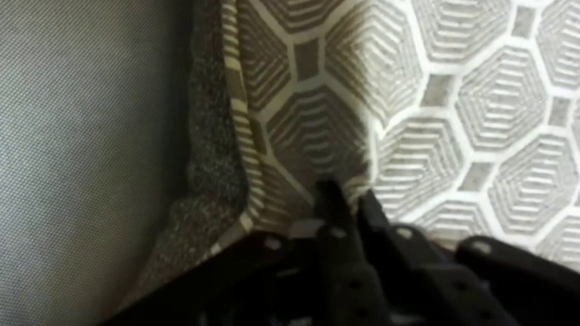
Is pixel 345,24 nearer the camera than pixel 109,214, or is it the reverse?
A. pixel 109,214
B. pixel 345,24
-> B
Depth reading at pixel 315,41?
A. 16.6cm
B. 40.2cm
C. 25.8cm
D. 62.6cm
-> A
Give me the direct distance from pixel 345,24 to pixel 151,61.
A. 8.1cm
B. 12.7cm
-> B
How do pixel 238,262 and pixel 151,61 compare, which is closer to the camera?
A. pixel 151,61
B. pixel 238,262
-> B
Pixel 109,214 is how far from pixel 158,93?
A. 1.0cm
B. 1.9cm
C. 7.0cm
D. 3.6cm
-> C
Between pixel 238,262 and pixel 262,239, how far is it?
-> 1.0cm
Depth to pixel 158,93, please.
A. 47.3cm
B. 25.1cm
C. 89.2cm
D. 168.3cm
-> B
